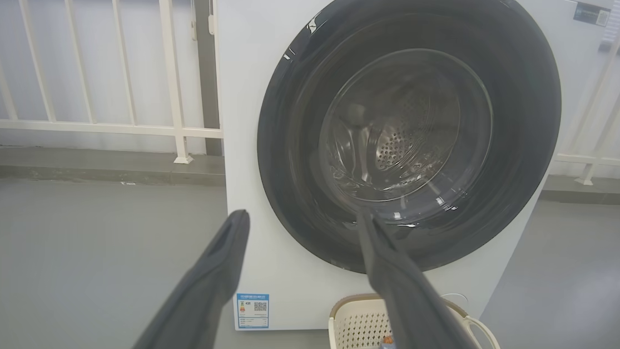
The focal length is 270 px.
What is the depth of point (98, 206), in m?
1.098
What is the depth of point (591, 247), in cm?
108.2
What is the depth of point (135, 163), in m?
1.356
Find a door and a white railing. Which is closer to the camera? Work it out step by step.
Door: at (522, 111), depth ≈ 42.7 cm
White railing: at (83, 127), depth ≈ 126.3 cm
Depths: 42.7 < 126.3
Closer to the camera: door
